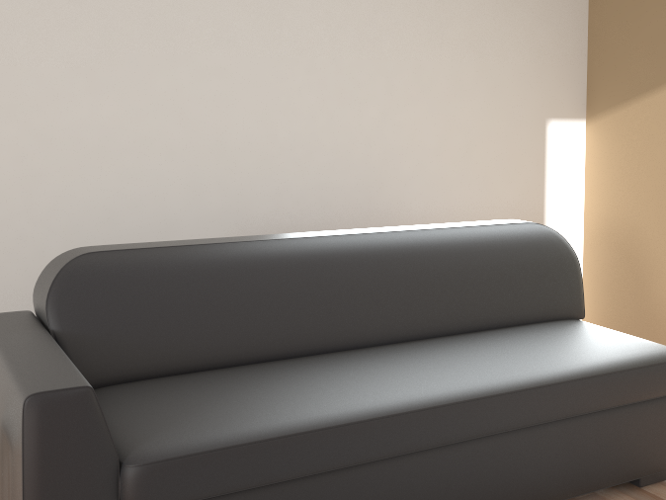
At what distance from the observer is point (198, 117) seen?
3.78 m

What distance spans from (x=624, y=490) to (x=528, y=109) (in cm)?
222

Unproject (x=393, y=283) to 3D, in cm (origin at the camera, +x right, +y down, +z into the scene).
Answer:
(22, 12, 318)

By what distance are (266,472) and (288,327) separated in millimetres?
715

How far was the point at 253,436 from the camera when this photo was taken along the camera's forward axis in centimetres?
230

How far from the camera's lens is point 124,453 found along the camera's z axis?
2209 mm

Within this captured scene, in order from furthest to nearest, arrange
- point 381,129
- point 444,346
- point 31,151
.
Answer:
point 381,129
point 31,151
point 444,346

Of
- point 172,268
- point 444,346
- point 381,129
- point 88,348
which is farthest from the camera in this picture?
point 381,129

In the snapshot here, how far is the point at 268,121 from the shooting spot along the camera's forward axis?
3930 millimetres

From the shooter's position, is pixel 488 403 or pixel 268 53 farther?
pixel 268 53

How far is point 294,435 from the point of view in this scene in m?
2.33

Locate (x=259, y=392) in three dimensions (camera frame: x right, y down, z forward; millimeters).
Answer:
(-209, 408, 2591)

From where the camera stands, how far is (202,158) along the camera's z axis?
3.82m

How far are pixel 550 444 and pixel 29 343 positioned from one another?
1.59m

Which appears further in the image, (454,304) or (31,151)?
(31,151)

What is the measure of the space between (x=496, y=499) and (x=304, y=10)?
2.31m

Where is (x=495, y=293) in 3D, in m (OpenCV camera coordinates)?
(0.63, 0.17, 3.35)

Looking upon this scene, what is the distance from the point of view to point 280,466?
232 centimetres

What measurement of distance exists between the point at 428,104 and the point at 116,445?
102 inches

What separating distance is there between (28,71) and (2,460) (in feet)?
5.47

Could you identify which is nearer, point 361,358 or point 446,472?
point 446,472

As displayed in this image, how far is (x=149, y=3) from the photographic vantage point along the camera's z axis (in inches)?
142

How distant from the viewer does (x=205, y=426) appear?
2333 millimetres
